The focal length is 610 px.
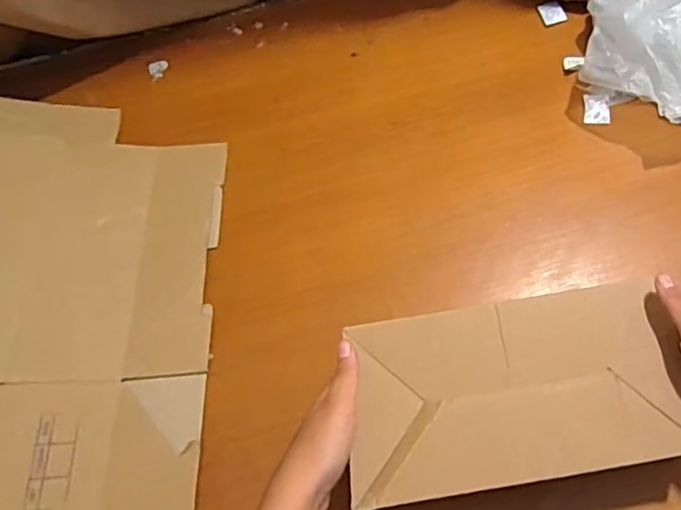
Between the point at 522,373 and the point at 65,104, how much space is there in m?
0.616

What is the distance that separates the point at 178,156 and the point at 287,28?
0.710ft

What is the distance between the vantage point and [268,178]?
701 millimetres

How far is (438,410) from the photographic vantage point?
0.476m

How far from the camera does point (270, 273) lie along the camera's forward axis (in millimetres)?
660

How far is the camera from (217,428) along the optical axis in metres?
0.611

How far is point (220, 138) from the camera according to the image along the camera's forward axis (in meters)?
0.733

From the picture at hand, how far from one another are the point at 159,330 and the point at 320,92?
1.038 feet

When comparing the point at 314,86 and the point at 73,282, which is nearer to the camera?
the point at 73,282

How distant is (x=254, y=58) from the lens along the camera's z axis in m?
0.769

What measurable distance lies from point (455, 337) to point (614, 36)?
363mm

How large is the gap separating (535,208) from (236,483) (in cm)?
39.4

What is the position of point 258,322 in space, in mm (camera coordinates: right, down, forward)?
(-76, 65, 644)

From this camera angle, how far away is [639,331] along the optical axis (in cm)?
46.1

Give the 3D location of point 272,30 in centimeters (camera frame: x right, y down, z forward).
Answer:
(-8.3, -29.0, 78.7)

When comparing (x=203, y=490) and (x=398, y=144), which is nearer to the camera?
(x=203, y=490)

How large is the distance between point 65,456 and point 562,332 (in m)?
0.453

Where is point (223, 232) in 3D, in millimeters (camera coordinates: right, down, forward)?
(-120, -27, 687)

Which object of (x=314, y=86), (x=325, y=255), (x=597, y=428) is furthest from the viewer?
(x=314, y=86)

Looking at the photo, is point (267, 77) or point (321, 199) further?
point (267, 77)

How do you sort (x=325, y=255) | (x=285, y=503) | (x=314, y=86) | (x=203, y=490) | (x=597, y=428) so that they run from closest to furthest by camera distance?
(x=285, y=503) < (x=597, y=428) < (x=203, y=490) < (x=325, y=255) < (x=314, y=86)

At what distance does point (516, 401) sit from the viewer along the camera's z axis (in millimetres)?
468

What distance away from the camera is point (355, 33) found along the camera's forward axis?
0.758m
